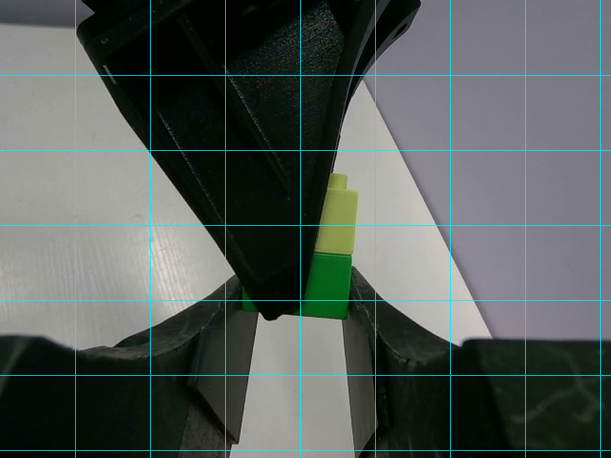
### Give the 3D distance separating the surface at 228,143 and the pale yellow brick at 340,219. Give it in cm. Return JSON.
{"answer_cm": 4.0}

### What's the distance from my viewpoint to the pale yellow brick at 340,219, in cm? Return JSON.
{"answer_cm": 11.2}

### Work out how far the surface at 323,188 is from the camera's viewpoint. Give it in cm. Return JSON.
{"answer_cm": 9.5}

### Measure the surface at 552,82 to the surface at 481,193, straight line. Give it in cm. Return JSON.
{"answer_cm": 16.6}

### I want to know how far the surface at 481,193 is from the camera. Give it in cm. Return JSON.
{"answer_cm": 53.9}

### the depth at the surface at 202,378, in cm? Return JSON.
{"answer_cm": 7.5}

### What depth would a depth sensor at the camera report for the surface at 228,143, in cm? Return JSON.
{"answer_cm": 9.1}

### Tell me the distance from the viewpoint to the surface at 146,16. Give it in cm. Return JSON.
{"answer_cm": 8.0}

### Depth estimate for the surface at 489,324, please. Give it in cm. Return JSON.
{"answer_cm": 55.6}

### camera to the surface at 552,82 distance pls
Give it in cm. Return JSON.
{"answer_cm": 43.1}

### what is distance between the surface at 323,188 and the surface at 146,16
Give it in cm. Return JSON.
{"answer_cm": 5.5}

